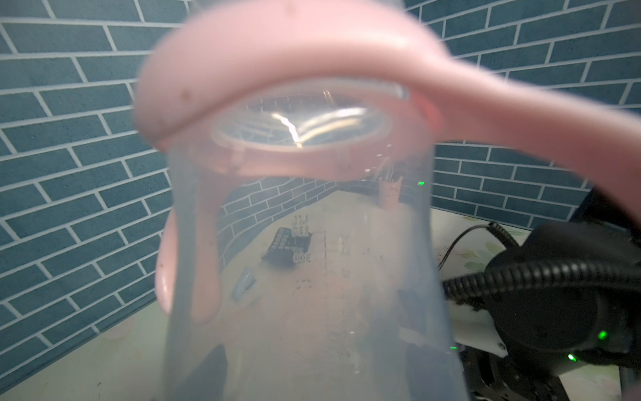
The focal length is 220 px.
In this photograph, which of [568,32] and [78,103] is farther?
[568,32]

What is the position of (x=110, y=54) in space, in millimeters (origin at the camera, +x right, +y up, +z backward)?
(-366, 272, -406)

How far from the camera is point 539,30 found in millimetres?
505

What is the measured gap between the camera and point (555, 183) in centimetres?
56.2

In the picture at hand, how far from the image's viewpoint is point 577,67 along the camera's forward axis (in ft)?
1.588

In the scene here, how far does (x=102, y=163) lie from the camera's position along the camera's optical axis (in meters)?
0.432

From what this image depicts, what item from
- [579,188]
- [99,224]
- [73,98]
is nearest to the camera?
[73,98]

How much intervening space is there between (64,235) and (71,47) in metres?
0.303

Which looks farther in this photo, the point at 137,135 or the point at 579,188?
the point at 579,188

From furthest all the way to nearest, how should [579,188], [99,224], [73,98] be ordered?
[579,188] > [99,224] > [73,98]

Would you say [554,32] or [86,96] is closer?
[86,96]

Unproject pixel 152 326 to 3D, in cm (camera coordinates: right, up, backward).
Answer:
(-32.6, -21.3, -45.7)

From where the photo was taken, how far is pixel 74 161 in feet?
1.323

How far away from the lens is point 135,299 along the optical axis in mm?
524

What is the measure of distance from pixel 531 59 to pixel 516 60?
2.8 centimetres

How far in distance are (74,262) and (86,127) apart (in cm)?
24.1

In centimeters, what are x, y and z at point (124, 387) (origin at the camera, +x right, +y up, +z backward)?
(-30.8, -26.2, -36.5)

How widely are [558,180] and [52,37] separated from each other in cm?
105.6

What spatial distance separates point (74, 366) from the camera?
0.408 meters

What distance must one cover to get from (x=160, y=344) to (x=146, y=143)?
0.378 m

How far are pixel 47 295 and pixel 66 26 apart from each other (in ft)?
1.439

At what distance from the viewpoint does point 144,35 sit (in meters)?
0.433

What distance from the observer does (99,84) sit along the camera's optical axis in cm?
40.5
